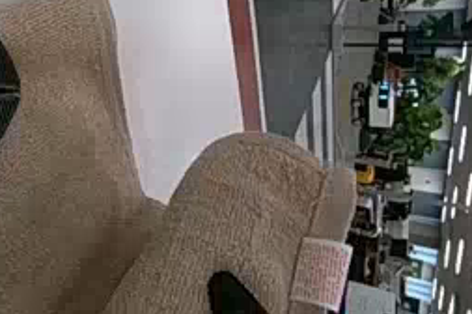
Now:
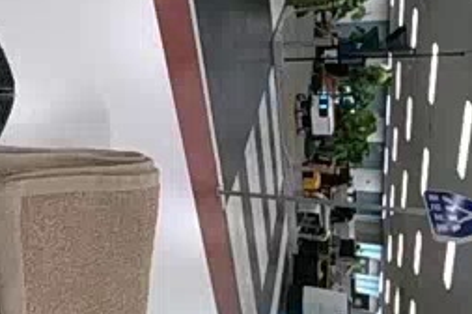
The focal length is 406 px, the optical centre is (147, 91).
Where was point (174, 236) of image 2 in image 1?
hidden
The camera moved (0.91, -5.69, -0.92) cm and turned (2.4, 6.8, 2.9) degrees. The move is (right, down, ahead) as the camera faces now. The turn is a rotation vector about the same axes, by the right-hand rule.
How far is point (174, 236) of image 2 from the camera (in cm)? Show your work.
Same point in image 1: hidden, so can't triangulate
Depth by eye ~ 48.7 cm
